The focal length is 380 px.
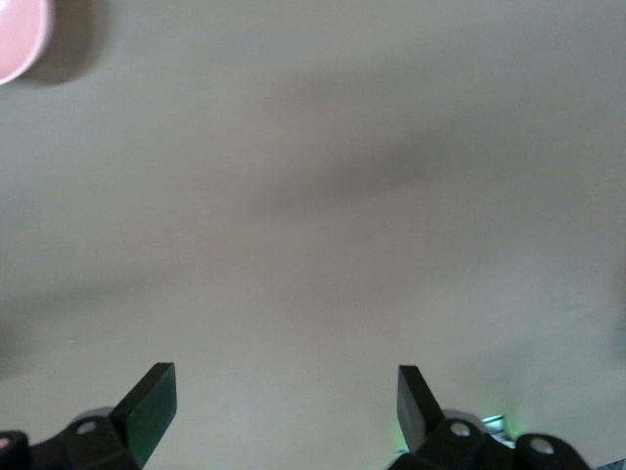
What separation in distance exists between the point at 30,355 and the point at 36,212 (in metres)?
0.185

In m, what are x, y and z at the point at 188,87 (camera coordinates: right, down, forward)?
(-0.115, -0.135, 0.341)

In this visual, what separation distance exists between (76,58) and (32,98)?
0.053 meters

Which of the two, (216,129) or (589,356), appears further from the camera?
(589,356)

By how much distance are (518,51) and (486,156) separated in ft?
0.351

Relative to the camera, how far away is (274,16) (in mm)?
328

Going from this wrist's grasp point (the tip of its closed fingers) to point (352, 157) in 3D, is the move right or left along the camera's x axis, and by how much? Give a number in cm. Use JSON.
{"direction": "right", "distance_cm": 5.0}

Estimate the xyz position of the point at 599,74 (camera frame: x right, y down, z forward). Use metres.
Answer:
(0.304, -0.173, 0.402)

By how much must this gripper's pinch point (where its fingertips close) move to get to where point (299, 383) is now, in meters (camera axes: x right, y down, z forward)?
(-0.011, 0.145, 0.363)

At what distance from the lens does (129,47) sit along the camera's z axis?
320 millimetres

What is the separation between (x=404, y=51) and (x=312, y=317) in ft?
1.040

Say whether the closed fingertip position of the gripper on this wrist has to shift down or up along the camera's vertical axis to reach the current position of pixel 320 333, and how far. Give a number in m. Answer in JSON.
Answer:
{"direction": "down", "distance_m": 0.066}

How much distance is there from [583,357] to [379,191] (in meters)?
0.483

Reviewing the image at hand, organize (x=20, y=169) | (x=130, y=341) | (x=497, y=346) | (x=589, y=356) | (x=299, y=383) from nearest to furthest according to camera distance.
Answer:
1. (x=20, y=169)
2. (x=130, y=341)
3. (x=299, y=383)
4. (x=497, y=346)
5. (x=589, y=356)

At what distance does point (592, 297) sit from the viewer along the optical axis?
0.552 m

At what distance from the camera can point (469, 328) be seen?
21.11 inches

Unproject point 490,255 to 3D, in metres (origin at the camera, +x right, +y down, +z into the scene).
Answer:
(0.225, 0.024, 0.484)

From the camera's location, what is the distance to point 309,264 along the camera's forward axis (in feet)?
1.457

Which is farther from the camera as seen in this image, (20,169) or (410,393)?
(20,169)

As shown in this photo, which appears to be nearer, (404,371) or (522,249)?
(404,371)

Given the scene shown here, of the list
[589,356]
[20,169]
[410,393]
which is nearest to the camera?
[410,393]

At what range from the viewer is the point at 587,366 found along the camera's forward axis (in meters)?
0.624

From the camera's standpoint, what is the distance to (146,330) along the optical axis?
446 mm

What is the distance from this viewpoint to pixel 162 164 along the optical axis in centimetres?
36.6

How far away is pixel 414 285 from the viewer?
48.5 cm

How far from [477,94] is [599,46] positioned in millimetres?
135

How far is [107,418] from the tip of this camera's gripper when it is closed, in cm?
7.4
